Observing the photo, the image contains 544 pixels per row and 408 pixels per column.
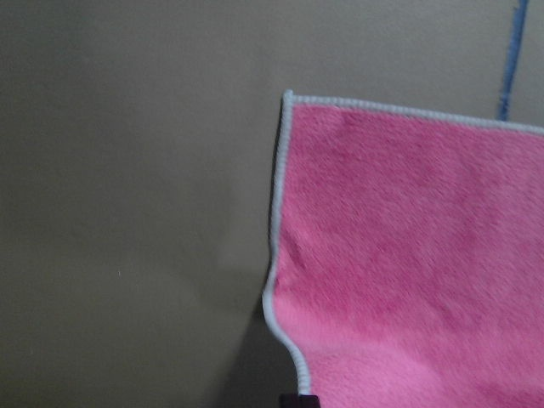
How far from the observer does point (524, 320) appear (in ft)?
0.85

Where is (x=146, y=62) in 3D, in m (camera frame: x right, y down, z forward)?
(-0.074, -0.084, 0.232)

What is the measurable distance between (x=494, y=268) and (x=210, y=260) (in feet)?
0.60

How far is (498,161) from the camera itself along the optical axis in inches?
10.02

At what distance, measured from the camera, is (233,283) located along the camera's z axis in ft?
0.79

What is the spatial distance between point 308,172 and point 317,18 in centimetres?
9.5

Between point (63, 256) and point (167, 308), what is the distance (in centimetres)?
6.8

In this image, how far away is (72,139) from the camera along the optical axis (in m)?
0.23

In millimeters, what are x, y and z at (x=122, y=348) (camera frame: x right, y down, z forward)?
(-89, 85, 235)

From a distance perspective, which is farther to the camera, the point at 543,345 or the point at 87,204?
the point at 543,345

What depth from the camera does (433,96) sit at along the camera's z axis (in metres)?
0.25

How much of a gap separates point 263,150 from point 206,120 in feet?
0.13

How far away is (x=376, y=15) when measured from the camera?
0.25 m

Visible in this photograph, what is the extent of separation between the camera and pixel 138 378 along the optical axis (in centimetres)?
23.6

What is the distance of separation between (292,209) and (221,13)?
0.409 feet

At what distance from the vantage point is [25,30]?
22.4 cm

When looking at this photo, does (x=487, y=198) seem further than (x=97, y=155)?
Yes

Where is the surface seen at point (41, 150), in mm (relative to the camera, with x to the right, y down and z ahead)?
(-133, -32, 227)

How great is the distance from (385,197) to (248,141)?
9.1cm

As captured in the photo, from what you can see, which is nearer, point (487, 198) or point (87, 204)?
point (87, 204)

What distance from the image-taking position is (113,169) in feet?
0.76
